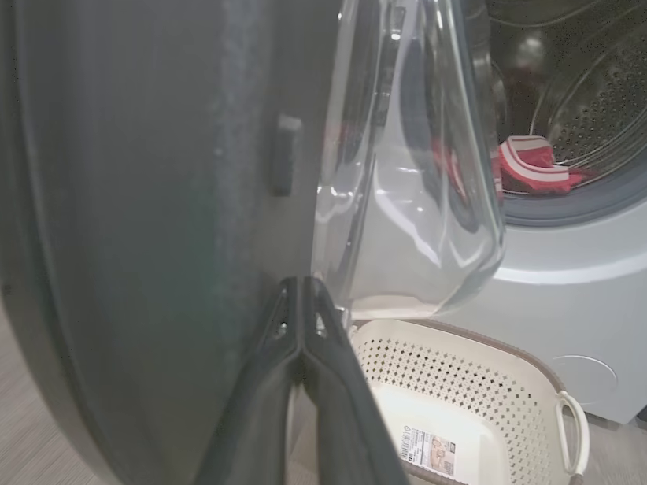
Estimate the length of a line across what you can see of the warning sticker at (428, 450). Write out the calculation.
Physical size ≈ 8.6 cm
Endpoints: (401, 441), (454, 459)
Apparent size = √((454 - 401)² + (459 - 441)²) = 56 px
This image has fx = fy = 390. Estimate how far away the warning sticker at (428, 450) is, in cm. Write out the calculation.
Distance = focal length × physical size / apparent size = 390 × 8.6 / 56 = 59.9 cm
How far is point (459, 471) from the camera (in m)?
0.58
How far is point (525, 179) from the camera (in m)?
0.57
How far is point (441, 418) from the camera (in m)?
0.65
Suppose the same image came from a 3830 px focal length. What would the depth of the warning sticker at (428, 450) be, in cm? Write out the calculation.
Distance = focal length × physical size / apparent size = 3830 × 8.6 / 56 = 588.2 cm
